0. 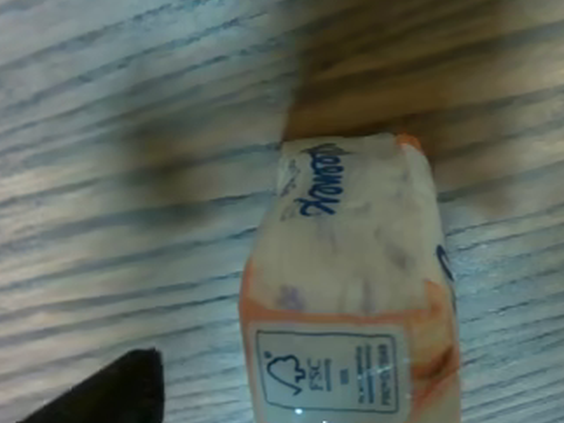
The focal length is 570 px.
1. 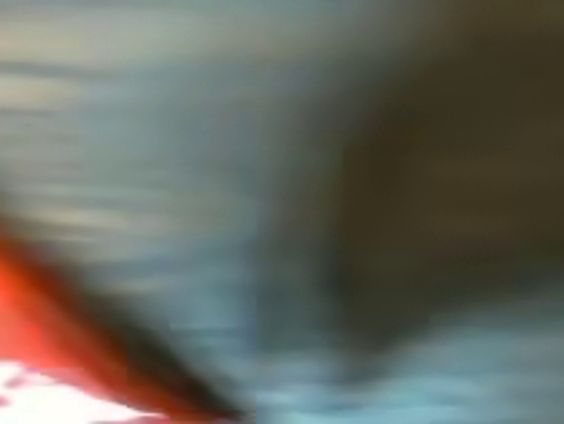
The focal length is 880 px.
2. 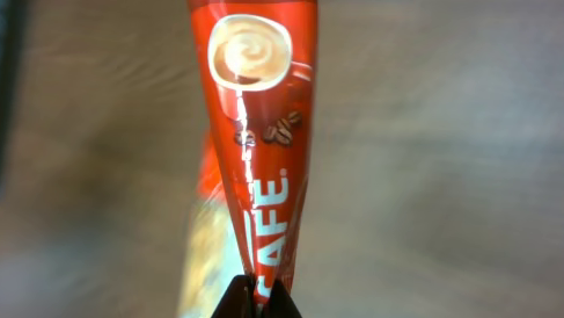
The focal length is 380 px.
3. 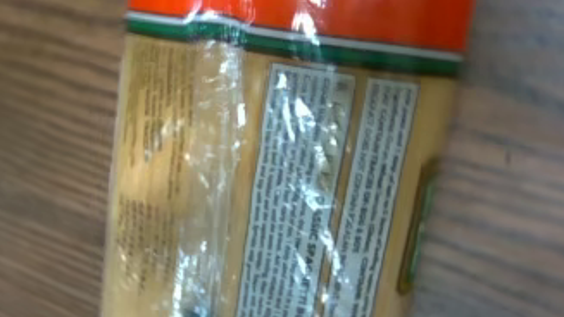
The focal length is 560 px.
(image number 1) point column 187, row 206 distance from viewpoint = 96 mm
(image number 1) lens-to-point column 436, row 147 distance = 89 mm
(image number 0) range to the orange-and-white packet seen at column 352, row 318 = 71 mm
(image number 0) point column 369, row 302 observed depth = 72 mm
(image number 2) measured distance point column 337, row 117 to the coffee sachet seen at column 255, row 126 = 287 mm
